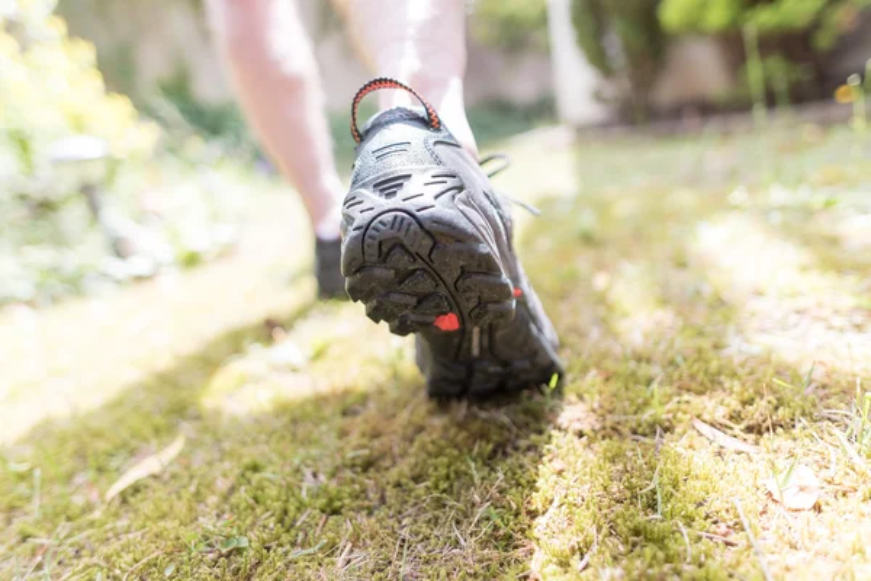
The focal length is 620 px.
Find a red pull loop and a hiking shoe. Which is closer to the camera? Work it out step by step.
Red pull loop: pixel (389, 84), depth ≈ 35.7 cm
Hiking shoe: pixel (440, 256), depth ≈ 29.2 cm
Comparison: 29.2 < 35.7
Closer to the camera: hiking shoe
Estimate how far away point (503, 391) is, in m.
0.399
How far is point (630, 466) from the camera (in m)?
0.316
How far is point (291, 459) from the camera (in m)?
0.378
